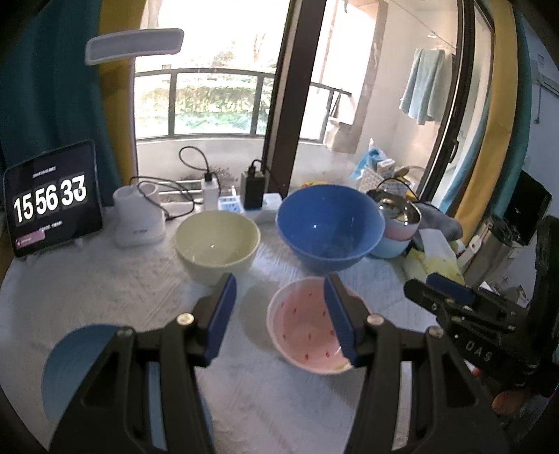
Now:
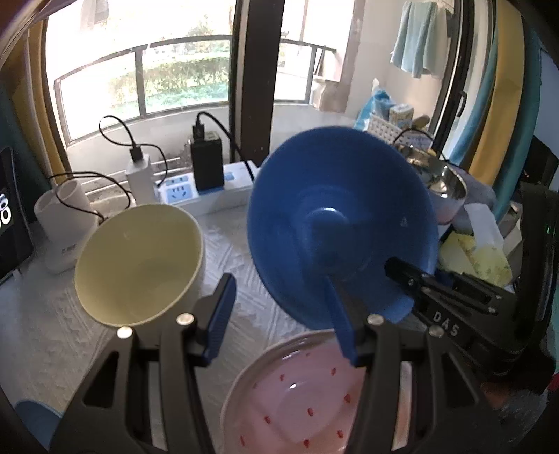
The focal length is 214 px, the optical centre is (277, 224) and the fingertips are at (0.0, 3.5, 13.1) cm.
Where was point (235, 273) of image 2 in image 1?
[267, 260]
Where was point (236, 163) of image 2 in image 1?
[271, 193]
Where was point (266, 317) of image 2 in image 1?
[285, 283]
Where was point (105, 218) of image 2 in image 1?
[171, 216]
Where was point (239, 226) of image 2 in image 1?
[270, 233]
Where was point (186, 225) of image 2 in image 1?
[247, 227]
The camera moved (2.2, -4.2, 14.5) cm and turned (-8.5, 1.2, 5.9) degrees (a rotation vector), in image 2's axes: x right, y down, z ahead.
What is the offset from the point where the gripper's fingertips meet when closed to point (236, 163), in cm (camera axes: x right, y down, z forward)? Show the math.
In image 1: (271, 193)
Lens distortion: too large to triangulate
Estimated depth ~ 31.1 cm
Right of the camera ~ -6.3 cm
Down from the camera ~ -9.3 cm
From the fingertips = (right, down, depth) - fingertips = (-6.3, -9.3, 31.1) - (0.0, 3.5, 13.1) = (-6.3, -12.8, 18.0) cm
Is that point where the fingertips would close? no
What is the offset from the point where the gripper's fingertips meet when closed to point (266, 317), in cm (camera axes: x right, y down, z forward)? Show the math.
In image 1: (285, 283)
Lens distortion: small
With the camera's turn undone = (285, 283) rotated by (8.5, -1.2, -5.9) degrees = (285, 249)
Parallax in y = 249 - 317 = -68 px
Pixels from centre = 249 - 224 = 25 px
Depth = (focal length * move down - pixels from centre * move ahead) / parallax = (214 * (-4.2) - 25 * 14.5) / (-68) = (-898.8 - 362.5) / (-68) = -1261.3 / (-68) = 18.5 cm
Right of the camera ~ -1.1 cm
Down from the camera ~ 8.6 cm
From the fingertips = (right, down, depth) - fingertips = (-1.1, 8.6, 18.5) - (0.0, 3.5, 13.1) = (-1.1, 5.1, 5.4) cm
Is that point where the fingertips would close? no
